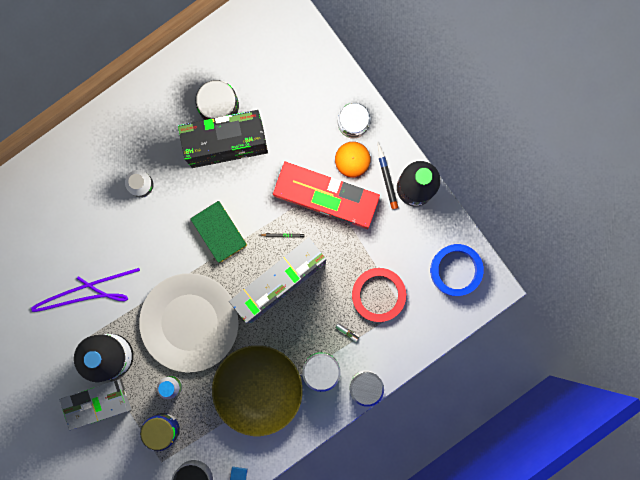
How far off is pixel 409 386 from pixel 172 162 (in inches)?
43.36

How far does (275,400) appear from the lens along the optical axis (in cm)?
362.9

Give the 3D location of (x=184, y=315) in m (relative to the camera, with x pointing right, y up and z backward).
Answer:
(-0.269, -0.150, -3.636)

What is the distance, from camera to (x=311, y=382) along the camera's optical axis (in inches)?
138.78

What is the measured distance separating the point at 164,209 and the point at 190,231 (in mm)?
68

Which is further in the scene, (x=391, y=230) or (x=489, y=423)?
(x=489, y=423)

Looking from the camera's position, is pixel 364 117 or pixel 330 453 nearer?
pixel 364 117

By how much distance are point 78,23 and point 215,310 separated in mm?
1177

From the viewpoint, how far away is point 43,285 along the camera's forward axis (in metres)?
3.64

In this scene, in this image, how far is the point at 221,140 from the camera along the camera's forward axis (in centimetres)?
344.0

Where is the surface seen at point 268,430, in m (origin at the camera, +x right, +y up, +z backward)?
(-0.101, -0.374, -3.595)

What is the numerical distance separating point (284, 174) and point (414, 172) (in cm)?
29.3

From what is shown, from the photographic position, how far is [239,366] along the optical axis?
3.62m

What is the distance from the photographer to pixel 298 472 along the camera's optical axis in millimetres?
4473

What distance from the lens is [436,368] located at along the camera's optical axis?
4483 mm

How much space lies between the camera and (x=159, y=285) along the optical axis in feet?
11.88

